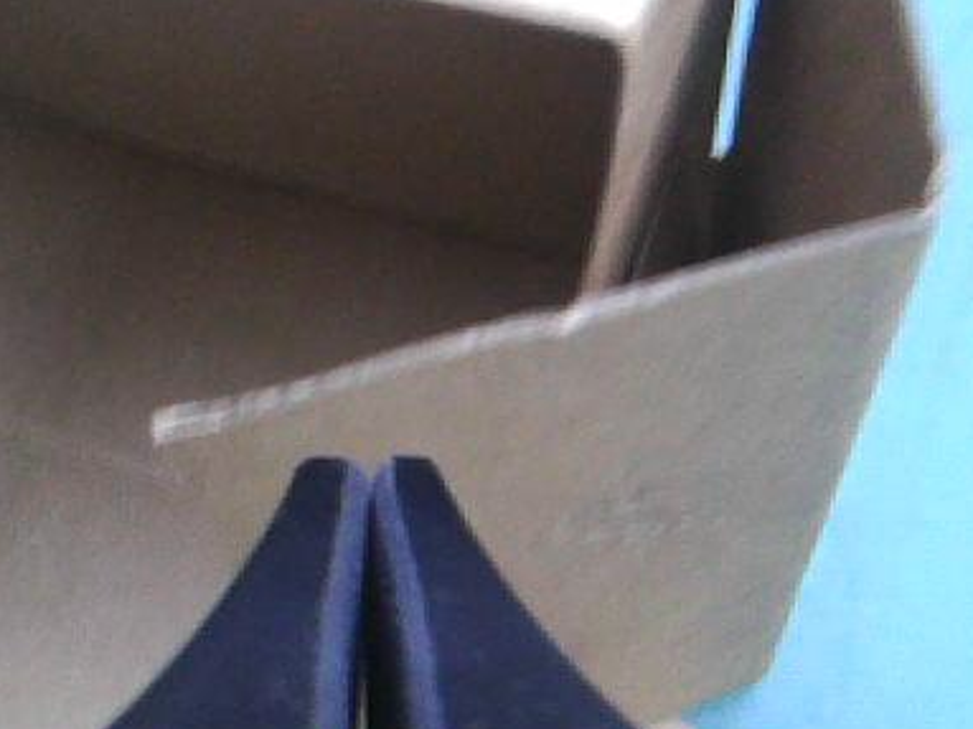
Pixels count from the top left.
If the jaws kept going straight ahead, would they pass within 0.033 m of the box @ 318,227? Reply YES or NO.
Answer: NO.
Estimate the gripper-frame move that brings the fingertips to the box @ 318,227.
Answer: 0.013 m left, 0.066 m down, 0.257 m forward.
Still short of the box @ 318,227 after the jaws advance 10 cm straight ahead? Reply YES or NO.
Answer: YES.
